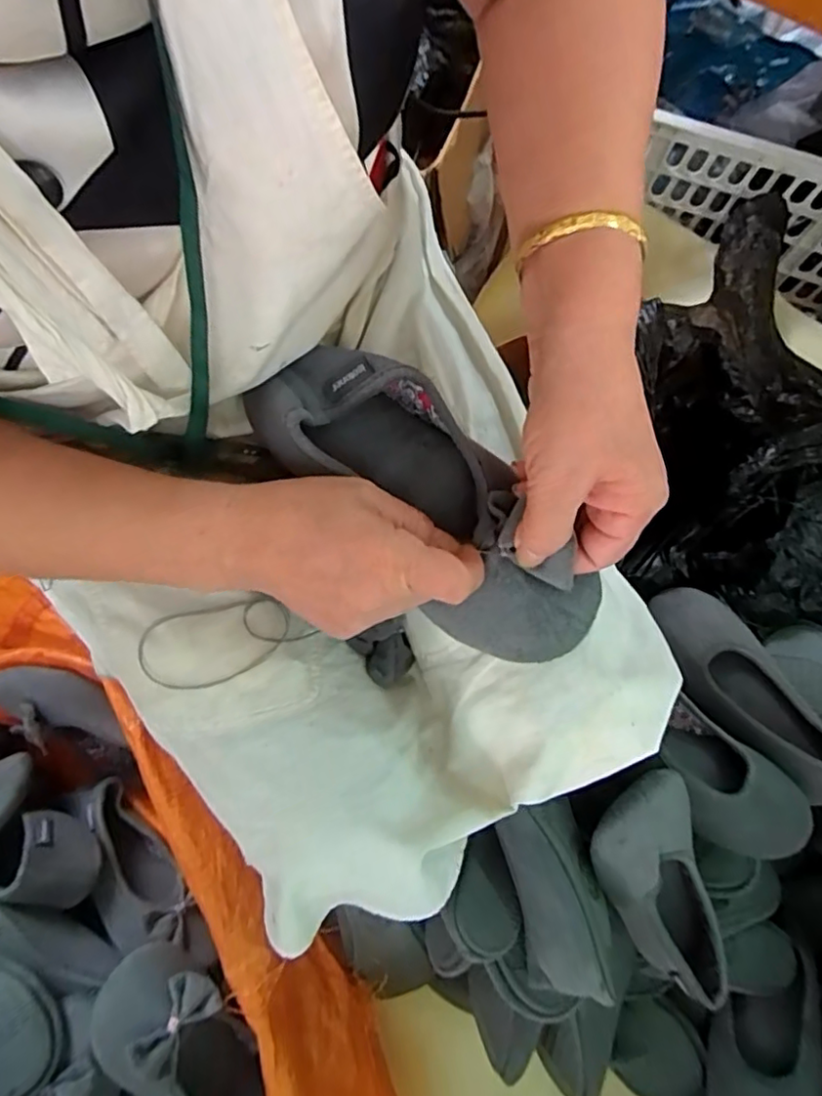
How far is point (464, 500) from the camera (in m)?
0.303
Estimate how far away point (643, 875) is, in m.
0.457
